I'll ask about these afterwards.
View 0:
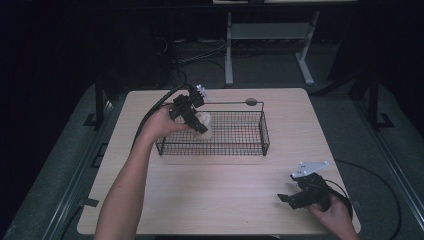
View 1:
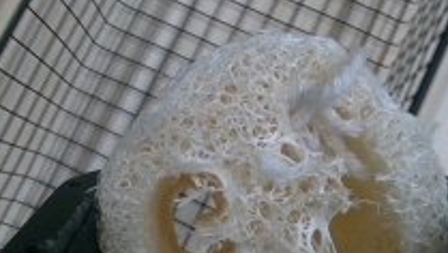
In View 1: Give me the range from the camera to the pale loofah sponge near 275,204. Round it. 0.07 metres.
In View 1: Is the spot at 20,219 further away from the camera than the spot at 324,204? Yes.
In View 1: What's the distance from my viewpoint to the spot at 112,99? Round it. 0.25 metres.
